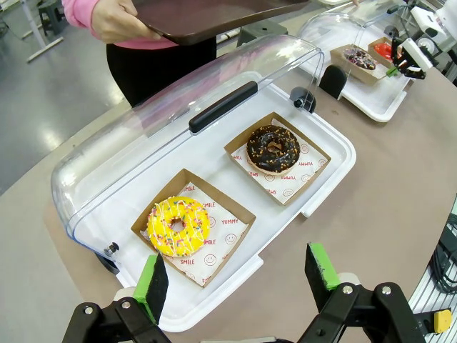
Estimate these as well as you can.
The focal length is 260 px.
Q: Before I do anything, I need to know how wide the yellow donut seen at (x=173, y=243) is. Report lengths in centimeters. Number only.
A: 9.1
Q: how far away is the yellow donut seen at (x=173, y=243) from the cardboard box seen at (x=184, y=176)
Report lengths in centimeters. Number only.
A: 11.2
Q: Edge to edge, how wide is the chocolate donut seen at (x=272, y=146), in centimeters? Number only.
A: 9.0
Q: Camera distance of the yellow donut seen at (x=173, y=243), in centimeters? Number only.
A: 35.3
